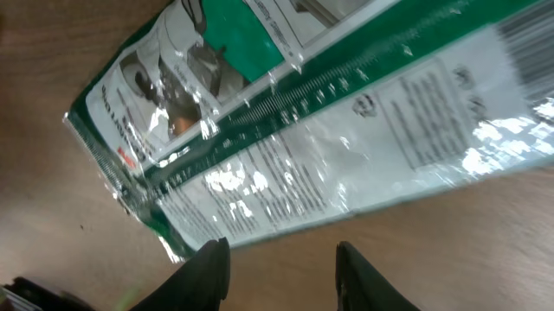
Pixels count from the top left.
<question>Q: in the gripper frame, how should the end effector translate to align with the barcode near x=528, y=28? (in inches) Leave out the unit. Use signs: + is left and up.</question>
<answer>(-2.8, +2.8)</answer>
<question>how far do my fingers have to go to hit the packet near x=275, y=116, each way
(in inches) Leave out the unit. Positive means left and up and forward.</question>
<answer>(+0.0, +1.4, +1.9)</answer>
<question>How far ahead of your fingertips is the barcode near x=528, y=28, counting only the way the gripper faces? (in inches) Leave out the unit.</question>
<answer>0.6</answer>
